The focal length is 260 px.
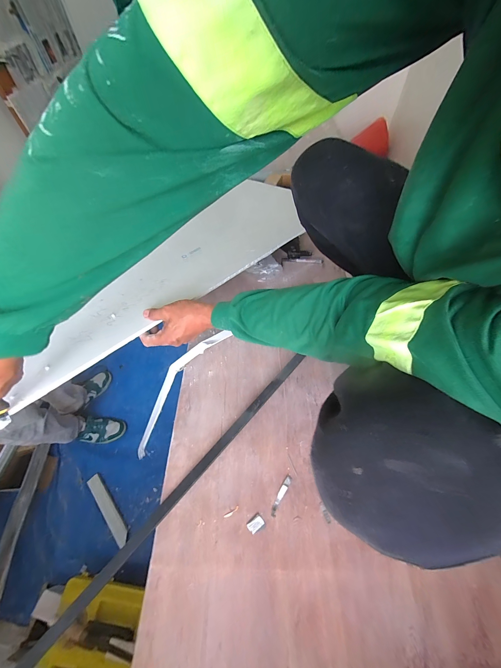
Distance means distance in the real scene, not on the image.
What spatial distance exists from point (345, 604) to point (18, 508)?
1.253m

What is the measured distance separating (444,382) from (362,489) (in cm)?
9.9

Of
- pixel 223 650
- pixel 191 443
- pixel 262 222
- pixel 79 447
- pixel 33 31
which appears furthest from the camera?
pixel 33 31

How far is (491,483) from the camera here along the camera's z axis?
6.31 inches

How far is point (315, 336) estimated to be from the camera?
344mm

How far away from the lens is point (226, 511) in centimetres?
48.5

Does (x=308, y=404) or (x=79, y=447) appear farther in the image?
(x=79, y=447)

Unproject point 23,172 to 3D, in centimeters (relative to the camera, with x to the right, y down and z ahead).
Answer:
(-15.9, -11.3, 18.1)

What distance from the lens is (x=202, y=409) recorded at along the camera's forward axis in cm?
59.2

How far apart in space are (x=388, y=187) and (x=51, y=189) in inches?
18.28

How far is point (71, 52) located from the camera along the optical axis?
1597 millimetres

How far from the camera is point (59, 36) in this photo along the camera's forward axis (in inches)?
58.84

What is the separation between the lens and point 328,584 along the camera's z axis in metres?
0.429

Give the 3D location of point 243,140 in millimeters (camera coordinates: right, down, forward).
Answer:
(-5, -146, 194)

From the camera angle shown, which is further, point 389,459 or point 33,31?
point 33,31

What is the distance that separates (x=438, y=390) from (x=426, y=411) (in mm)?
27

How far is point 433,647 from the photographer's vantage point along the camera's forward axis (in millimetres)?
385

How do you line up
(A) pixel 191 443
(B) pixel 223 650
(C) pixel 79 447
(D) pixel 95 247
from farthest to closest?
(C) pixel 79 447 > (A) pixel 191 443 > (B) pixel 223 650 > (D) pixel 95 247

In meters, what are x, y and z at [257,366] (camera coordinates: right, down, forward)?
(0.018, 0.083, 0.652)

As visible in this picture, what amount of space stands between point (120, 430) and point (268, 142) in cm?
134.6

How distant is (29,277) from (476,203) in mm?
371

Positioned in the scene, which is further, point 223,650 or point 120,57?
point 223,650

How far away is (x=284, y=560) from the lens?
44.3 cm
